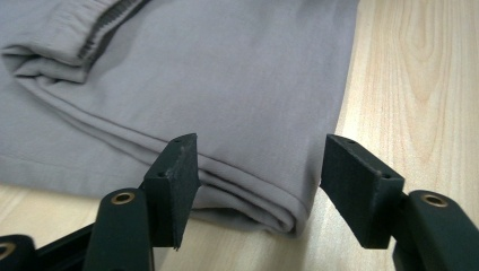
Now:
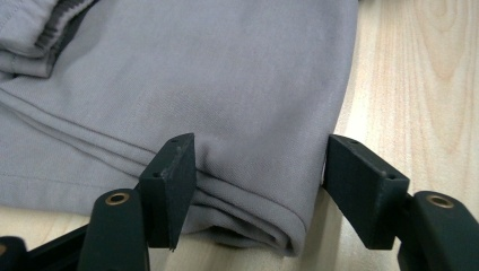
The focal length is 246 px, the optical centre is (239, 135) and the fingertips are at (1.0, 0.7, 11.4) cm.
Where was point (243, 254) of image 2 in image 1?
[251, 237]
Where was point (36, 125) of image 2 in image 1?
[75, 123]
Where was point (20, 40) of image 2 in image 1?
[67, 51]
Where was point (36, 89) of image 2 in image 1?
[75, 92]
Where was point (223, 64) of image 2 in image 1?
[236, 80]
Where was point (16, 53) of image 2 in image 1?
[61, 62]
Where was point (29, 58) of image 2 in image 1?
[71, 66]
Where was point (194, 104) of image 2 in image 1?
[211, 112]
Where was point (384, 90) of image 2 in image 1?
[372, 108]
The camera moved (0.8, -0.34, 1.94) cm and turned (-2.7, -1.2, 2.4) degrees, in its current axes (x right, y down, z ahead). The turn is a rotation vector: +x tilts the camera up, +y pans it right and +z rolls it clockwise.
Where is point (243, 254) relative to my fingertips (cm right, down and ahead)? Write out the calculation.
In image 1: (251, 237)
Lens distortion: small
With the camera's turn undone = (251, 237) rotated by (2.7, 1.2, -2.4) degrees = (260, 223)
Disparity in y = 223 - 254 = -31 px
Pixels from centre = 223 - 135 = 88 px
Depth = (focal length · move down - pixels from centre · move ahead) / disparity = (246 · (-0.34) - 88 · 1.94) / (-31) = (-83.64 - 170.72) / (-31) = -254.36 / (-31) = 8.2 cm
Right of the camera = (x - centre x) · depth / focal length = (243 - 239) · 8.2 / 246 = 0.1 cm
Down from the camera = (y - centre y) · depth / focal length = (254 - 135) · 8.2 / 246 = 4.0 cm
From the fingertips = (right, down, depth) - fingertips = (0.1, 4.0, 8.2) - (1.0, 0.7, 11.4) = (-0.9, 3.3, -3.2) cm
Between the fingers? no
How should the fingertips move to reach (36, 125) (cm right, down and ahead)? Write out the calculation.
In image 1: (75, 123)
Lens distortion: small
With the camera's turn undone = (75, 123) rotated by (2.7, 1.2, -2.4) degrees = (81, 118)
Disparity in x = 81 - 36 = 45 px
Pixels from centre = 81 - 239 = -158 px
Depth = (focal length · move right - pixels from centre · move ahead) / disparity = (246 · 0.8 - (-158) · 1.94) / 45 = (196.8 - (-306.52)) / 45 = 503.32 / 45 = 11.2 cm
Right of the camera = (x - centre x) · depth / focal length = (36 - 239) · 11.2 / 246 = -9.2 cm
Down from the camera = (y - centre y) · depth / focal length = (125 - 135) · 11.2 / 246 = -0.5 cm
From the fingertips = (right, down, depth) - fingertips = (-9.2, -0.5, 11.2) - (1.0, 0.7, 11.4) = (-10.2, -1.2, -0.2) cm
Between the fingers? no
